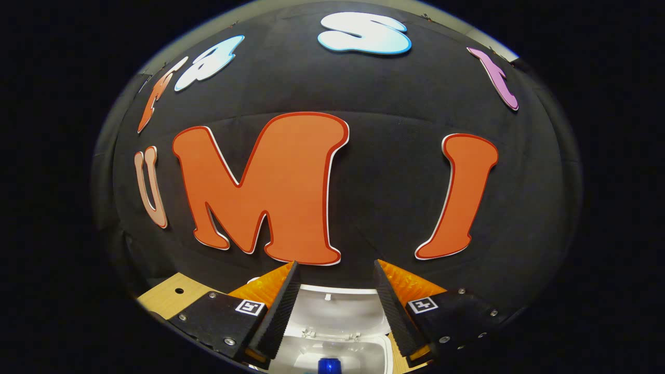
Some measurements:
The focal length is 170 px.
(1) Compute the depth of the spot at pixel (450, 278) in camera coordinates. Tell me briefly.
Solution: Roughly 12.4in.
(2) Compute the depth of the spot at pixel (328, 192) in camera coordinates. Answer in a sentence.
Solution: It's about 9.2in away.
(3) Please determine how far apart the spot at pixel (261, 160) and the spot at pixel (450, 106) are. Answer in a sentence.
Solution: It's about 12.9in.
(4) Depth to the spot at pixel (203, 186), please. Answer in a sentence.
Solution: That's 9.0in.
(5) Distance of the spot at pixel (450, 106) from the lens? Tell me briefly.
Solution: Roughly 7.7in from the viewpoint.
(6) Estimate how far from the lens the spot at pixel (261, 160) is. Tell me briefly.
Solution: Roughly 8.6in.
